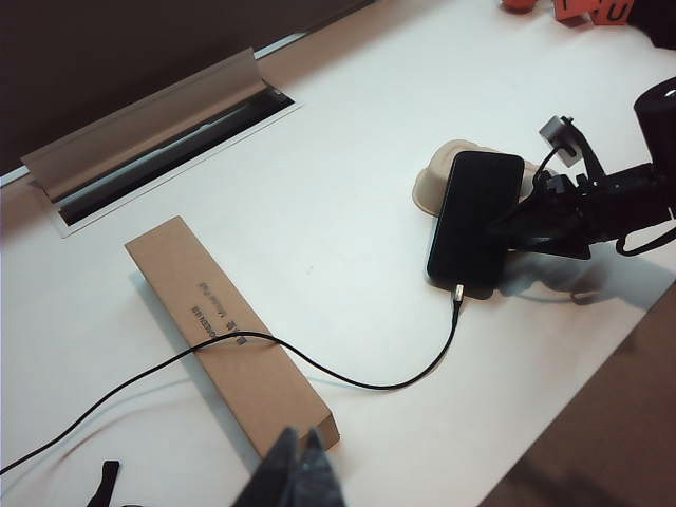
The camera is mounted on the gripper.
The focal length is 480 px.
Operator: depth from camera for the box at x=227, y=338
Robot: 44.8 cm from the camera.
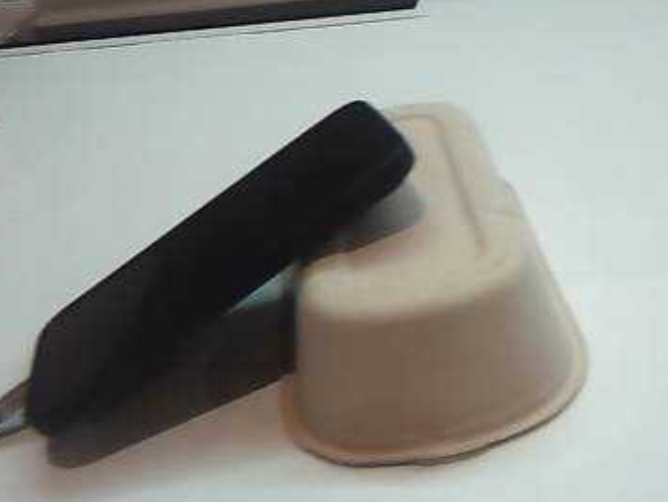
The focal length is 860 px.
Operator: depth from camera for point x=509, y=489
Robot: 27.2 cm from the camera.
